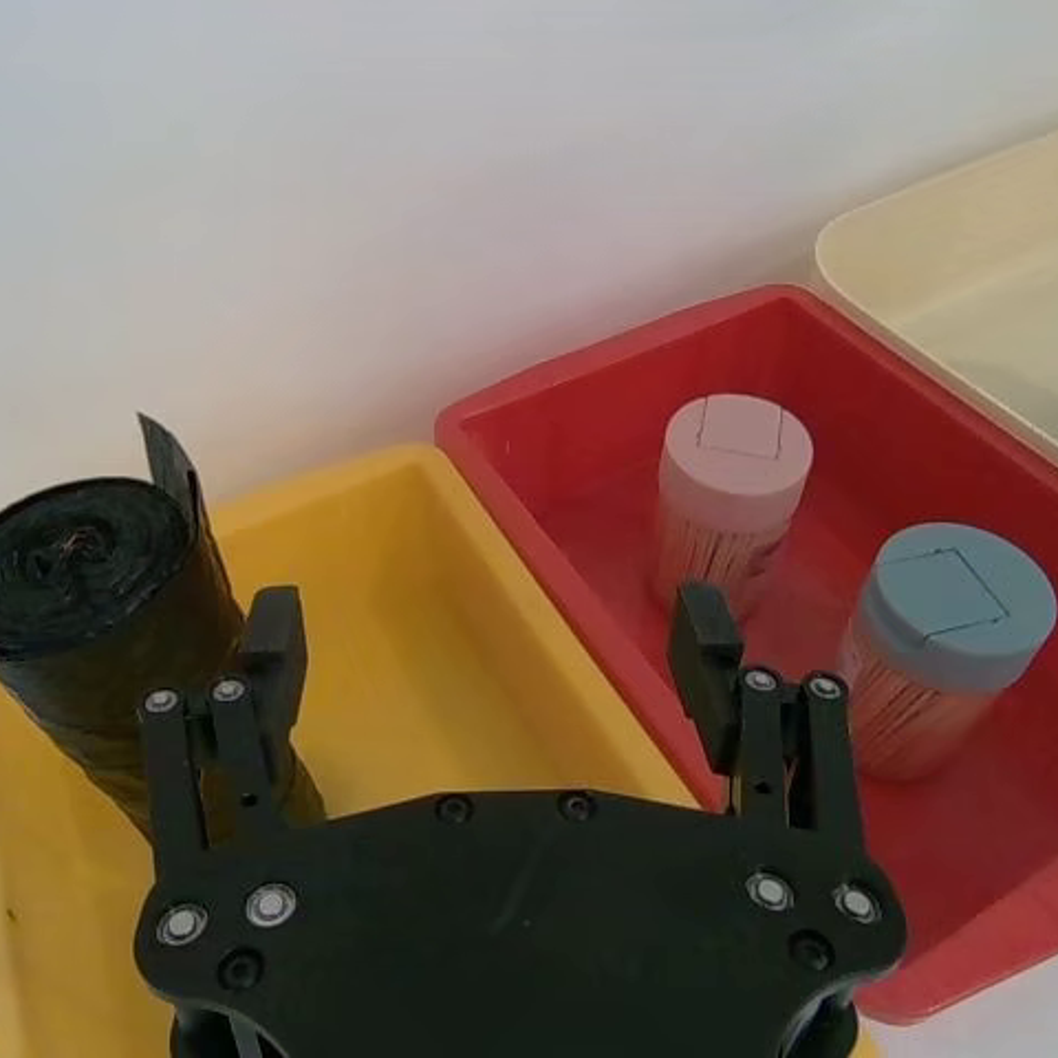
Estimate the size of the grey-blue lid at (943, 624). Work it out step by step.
Physical span ≈ 5.0 cm
Opposite edges: (910, 677), (999, 538)
Span in pixels = √((999 - 910)² + (677 - 538)²) = 165 px
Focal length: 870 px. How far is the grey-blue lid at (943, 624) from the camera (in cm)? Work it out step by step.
Distance from the camera = focal length · physical span / span in pixels = 870 · 5.0 / 165 = 26.4 cm
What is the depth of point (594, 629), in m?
0.259
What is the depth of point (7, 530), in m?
0.172
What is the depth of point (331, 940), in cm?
10.0
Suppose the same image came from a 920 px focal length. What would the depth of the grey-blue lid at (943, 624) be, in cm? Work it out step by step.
Distance from the camera = focal length · physical span / span in pixels = 920 · 5.0 / 165 = 27.9 cm
